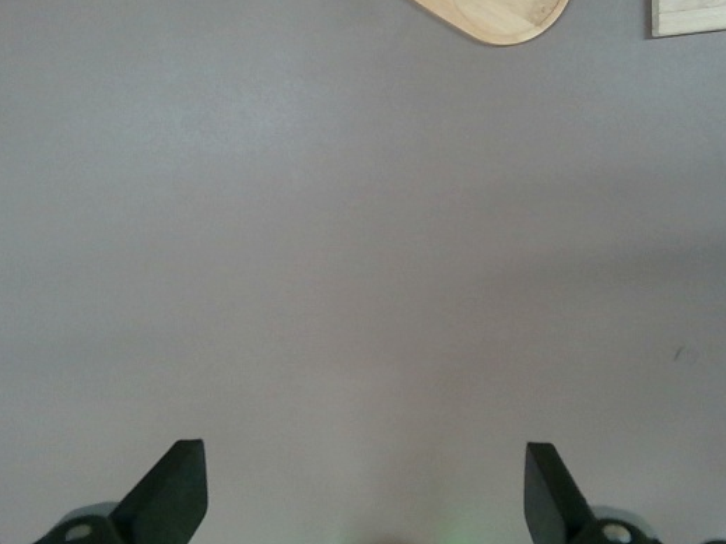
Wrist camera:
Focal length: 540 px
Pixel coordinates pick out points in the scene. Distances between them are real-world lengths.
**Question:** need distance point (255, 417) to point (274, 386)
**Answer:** around 0.051 m

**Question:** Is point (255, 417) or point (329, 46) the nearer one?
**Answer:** point (329, 46)

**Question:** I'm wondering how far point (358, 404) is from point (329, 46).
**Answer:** around 0.418 m

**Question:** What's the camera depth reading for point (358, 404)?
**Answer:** around 0.676 m

